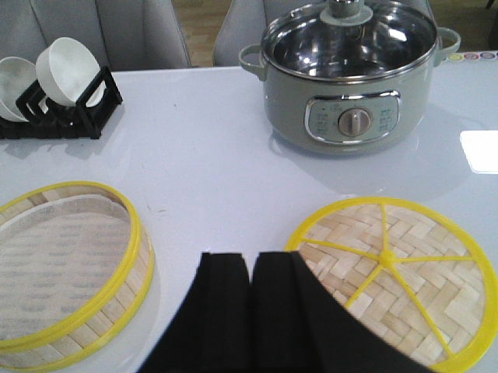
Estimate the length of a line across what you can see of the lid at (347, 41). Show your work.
Physical span ≈ 23.2 cm
Edge pixels: (262, 41), (436, 41)
Span in the image = 436 − 262 = 174 px
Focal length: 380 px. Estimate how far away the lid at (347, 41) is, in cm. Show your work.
Depth = focal length × physical span / span in the image = 380 × 23.2 / 174 = 50.7 cm
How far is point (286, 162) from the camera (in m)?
0.583
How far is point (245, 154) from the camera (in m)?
0.606
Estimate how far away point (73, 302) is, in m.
0.421
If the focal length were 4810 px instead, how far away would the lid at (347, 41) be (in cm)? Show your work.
Depth = focal length × physical span / span in the image = 4810 × 23.2 / 174 = 641.3 cm
